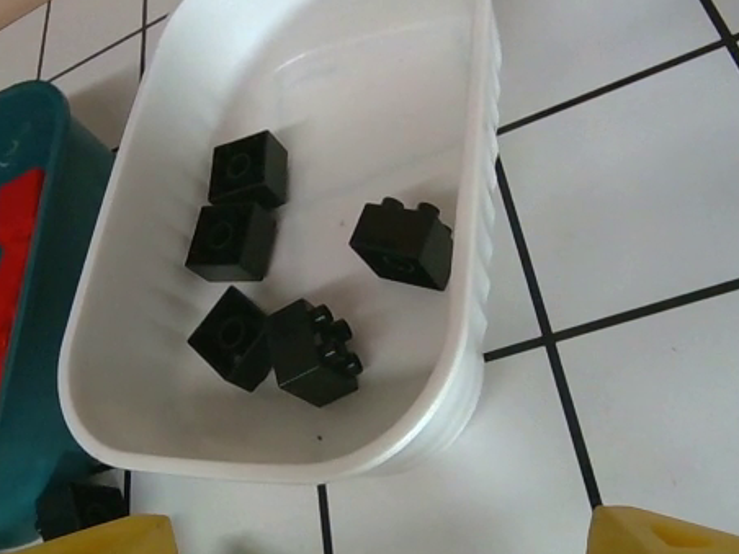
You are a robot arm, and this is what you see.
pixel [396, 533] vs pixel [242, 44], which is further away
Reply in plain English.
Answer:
Between pixel [242, 44] and pixel [396, 533], the one that lies farther from the camera is pixel [242, 44].
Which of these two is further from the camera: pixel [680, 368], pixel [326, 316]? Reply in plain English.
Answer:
Ranking pixel [680, 368] and pixel [326, 316] by depth, the farther comes out as pixel [326, 316].
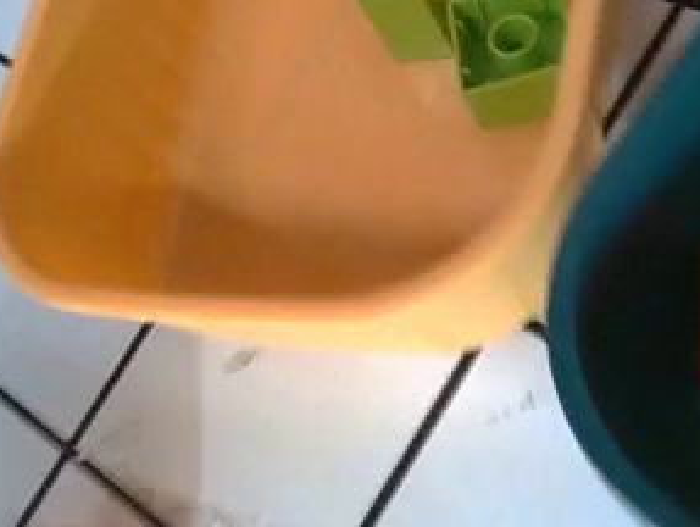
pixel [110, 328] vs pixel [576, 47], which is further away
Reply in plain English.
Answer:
Between pixel [576, 47] and pixel [110, 328], the one that lies farther from the camera is pixel [110, 328].
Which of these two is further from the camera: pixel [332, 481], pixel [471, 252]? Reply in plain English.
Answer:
Ranking pixel [332, 481] and pixel [471, 252] by depth, the farther comes out as pixel [332, 481].
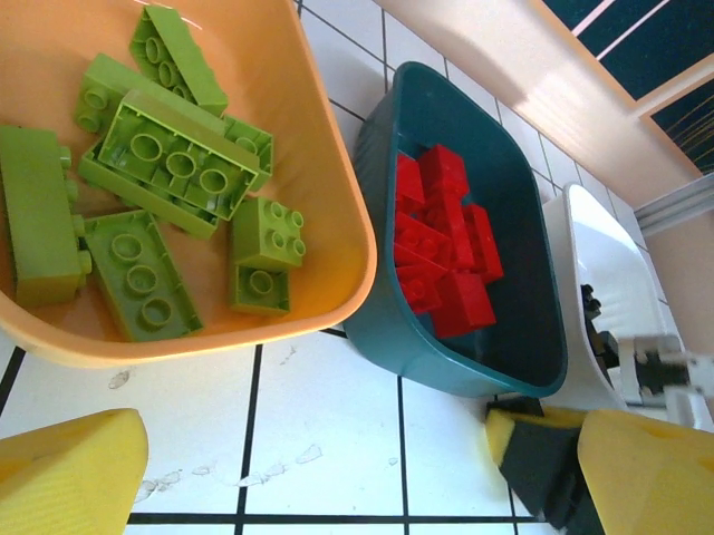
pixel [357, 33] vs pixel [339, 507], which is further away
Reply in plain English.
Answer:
Between pixel [339, 507] and pixel [357, 33], the one that lies farther from the camera is pixel [357, 33].
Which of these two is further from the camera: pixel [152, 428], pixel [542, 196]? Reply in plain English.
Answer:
Ranking pixel [152, 428] and pixel [542, 196] by depth, the farther comes out as pixel [542, 196].
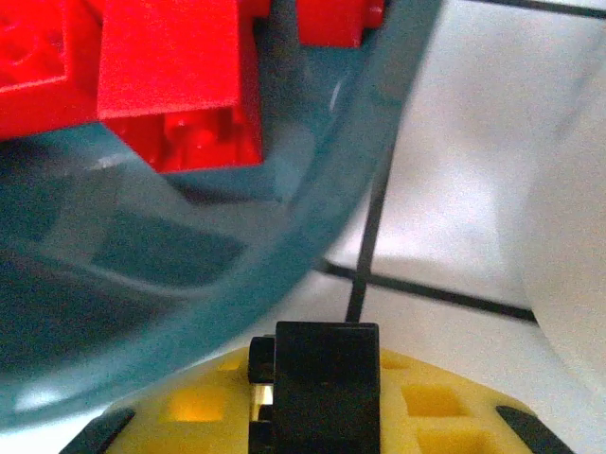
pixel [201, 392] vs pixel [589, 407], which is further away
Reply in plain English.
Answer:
Between pixel [589, 407] and pixel [201, 392], the one that lies farther from the camera is pixel [589, 407].
